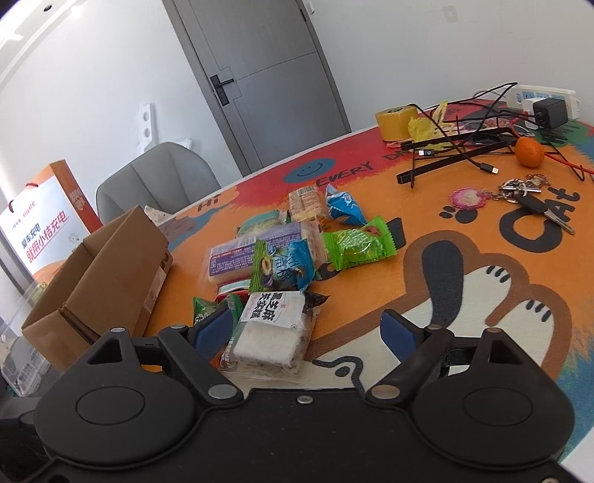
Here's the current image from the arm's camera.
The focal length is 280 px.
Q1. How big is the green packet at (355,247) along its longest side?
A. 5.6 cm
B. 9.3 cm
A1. A

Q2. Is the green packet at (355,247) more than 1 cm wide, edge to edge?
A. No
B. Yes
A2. B

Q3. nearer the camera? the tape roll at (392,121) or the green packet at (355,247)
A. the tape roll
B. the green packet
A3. B

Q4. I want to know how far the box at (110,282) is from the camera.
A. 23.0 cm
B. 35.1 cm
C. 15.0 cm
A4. A

